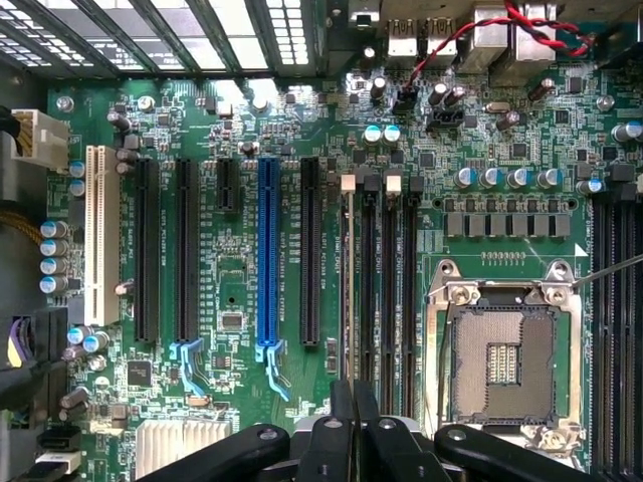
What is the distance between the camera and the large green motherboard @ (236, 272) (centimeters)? About 19.9 centimeters.
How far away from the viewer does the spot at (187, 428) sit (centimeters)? About 19.4 centimeters.
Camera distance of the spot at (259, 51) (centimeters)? About 17.6 centimeters.
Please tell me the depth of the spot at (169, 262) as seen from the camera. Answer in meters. About 0.200 meters.
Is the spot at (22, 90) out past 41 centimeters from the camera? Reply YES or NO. NO.
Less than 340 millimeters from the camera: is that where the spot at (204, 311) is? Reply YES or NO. YES.
